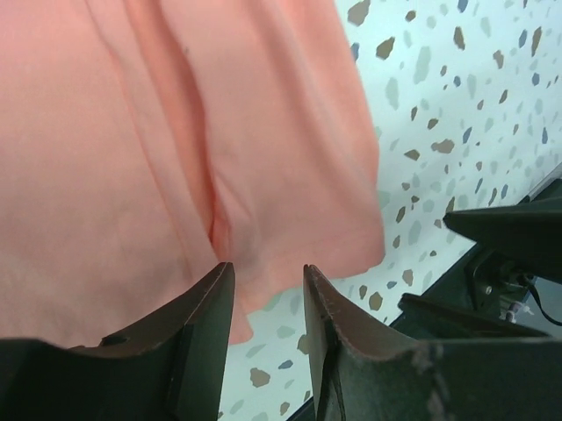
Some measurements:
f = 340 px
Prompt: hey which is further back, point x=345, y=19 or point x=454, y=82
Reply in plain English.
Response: Point x=454, y=82 is the farther one.

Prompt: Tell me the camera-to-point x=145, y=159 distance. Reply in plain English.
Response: Maybe 16.0cm.

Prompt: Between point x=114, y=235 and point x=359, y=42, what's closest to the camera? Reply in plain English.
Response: Point x=114, y=235 is closest.

